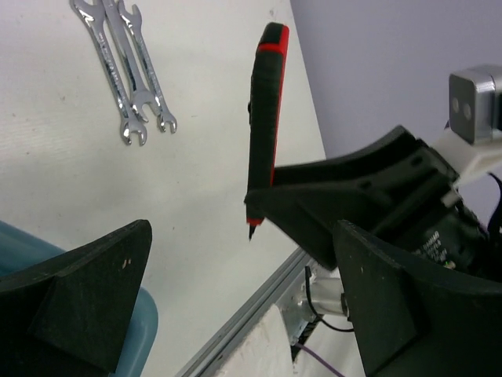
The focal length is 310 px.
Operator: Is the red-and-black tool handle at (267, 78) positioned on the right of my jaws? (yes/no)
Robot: Yes
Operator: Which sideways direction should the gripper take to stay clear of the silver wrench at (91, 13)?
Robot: Right
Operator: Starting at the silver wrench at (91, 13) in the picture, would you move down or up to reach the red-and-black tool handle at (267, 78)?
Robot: Down
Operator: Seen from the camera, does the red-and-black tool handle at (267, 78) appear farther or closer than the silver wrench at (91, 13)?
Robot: Closer
